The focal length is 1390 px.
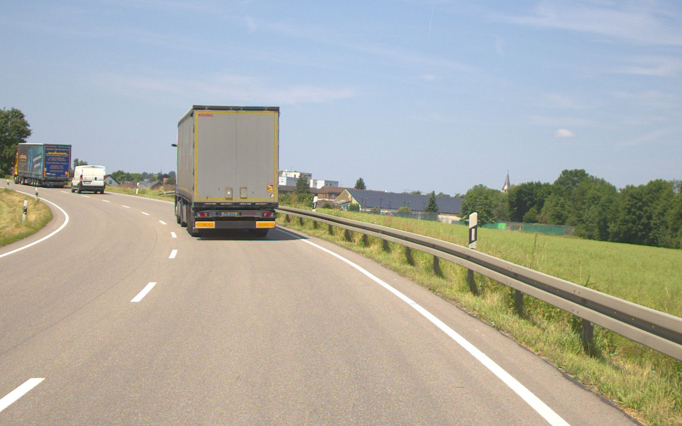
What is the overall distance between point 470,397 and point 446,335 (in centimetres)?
442

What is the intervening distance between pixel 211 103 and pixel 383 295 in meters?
20.5

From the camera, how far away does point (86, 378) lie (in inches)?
450

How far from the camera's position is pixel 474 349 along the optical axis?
539 inches

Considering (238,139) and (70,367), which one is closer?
(70,367)

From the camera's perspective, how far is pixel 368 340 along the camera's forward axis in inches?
570

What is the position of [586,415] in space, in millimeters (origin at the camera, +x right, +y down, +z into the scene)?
(1697, 1390, 9582)

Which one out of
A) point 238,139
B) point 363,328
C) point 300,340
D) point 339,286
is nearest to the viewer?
point 300,340

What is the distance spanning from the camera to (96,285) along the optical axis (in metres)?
22.2

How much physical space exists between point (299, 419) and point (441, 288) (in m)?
12.9

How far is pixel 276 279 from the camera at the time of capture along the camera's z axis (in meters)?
23.7

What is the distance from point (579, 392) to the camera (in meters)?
10.7

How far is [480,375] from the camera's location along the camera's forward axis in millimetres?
11807

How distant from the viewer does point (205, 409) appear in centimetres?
993

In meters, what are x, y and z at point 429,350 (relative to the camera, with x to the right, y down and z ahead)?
(0.87, 1.34, 13.58)

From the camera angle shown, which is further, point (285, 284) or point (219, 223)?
point (219, 223)

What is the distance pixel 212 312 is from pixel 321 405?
7.58 m

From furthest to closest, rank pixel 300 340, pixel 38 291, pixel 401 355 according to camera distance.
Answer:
pixel 38 291 > pixel 300 340 > pixel 401 355

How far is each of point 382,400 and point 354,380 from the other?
46.4 inches

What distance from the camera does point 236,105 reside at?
132 ft

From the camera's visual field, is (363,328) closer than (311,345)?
No

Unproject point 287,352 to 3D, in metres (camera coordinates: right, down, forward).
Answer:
(-0.52, 1.34, 13.36)

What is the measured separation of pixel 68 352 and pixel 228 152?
27.1 metres
